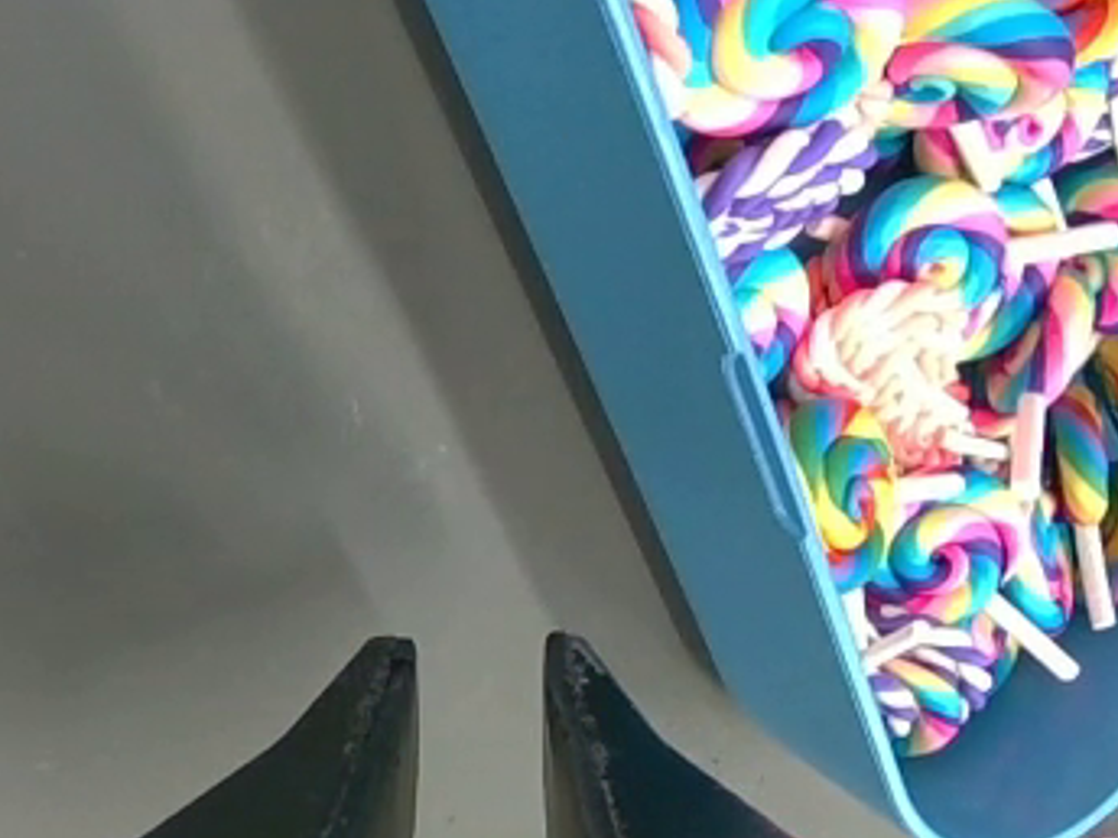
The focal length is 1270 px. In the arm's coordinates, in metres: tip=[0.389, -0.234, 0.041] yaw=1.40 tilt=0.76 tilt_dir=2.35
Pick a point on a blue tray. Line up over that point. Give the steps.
Blue tray: pixel (534, 180)
Spot straight below the gripper: (389, 604)
Gap right in the picture ≈ 0.010 m
Gap up in the picture ≈ 0.055 m
Picture right, in the arm's axes = (cos(yaw), sin(yaw)) = (cos(1.40), sin(1.40)) = (0.170, 0.985)
Picture up, in the arm's axes = (-sin(yaw), cos(yaw)) = (-0.985, 0.170)
Move = gap right · picture right + gap up · picture up = 0.010 · (0.170, 0.985) + 0.055 · (-0.985, 0.170) = (-0.052, 0.019) m
New position = tip + move = (0.389, -0.234) + (-0.052, 0.019) = (0.337, -0.215) m
Length of the move = √((-0.052)² + 0.019²) = 0.055 m
Lined up already (within 0.02 m)? 0.055 ≥ 0.02, so no
